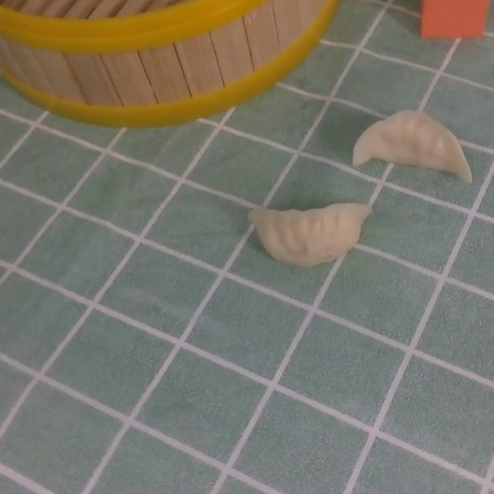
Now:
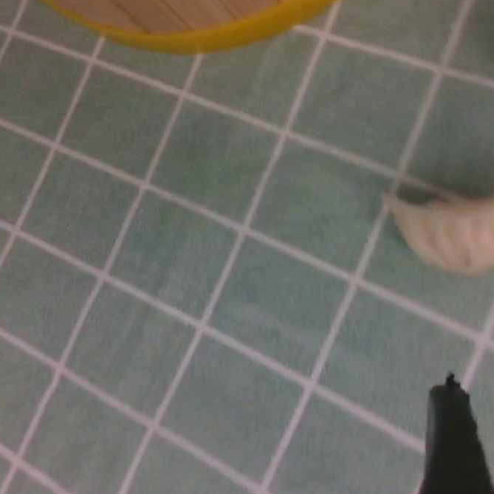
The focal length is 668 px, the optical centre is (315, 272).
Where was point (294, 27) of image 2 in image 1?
[198, 119]
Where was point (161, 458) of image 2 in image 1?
[42, 401]
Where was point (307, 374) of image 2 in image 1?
[178, 336]
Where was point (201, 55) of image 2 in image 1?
[125, 129]
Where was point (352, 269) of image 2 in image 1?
[221, 265]
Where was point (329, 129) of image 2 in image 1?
[214, 179]
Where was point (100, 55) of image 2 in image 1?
[43, 122]
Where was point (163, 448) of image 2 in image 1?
[45, 393]
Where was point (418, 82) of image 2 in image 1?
[281, 158]
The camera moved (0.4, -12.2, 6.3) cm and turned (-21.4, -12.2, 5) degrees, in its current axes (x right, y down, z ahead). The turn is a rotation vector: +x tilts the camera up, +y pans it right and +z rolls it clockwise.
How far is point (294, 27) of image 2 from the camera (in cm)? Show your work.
Same point in image 1: (198, 119)
Lens distortion: small
Without the rotation = (198, 119) rotated by (21.4, 12.2, -5) degrees = (308, -171)
Parallax in y = -171 - 27 = -198 px
Pixels from centre = -171 - 272 = -443 px
Depth = (focal length * move down - pixels from centre * move ahead) / parallax = (668 * (-12.2) - (-443) * 6.3) / (-198) = (-8149.6 - (-2790.9)) / (-198) = -5358.7 / (-198) = 27.1 cm
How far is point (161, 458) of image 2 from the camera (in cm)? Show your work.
Same point in image 1: (42, 401)
Lens distortion: small
Without the rotation = (42, 401) rotated by (21.4, 12.2, -5) degrees = (200, 164)
Parallax in y = 164 - 458 = -294 px
Pixels from centre = 164 - 272 = -108 px
Depth = (focal length * move down - pixels from centre * move ahead) / parallax = (668 * (-12.2) - (-108) * 6.3) / (-294) = (-8149.6 - (-680.4)) / (-294) = -7469.2 / (-294) = 25.4 cm
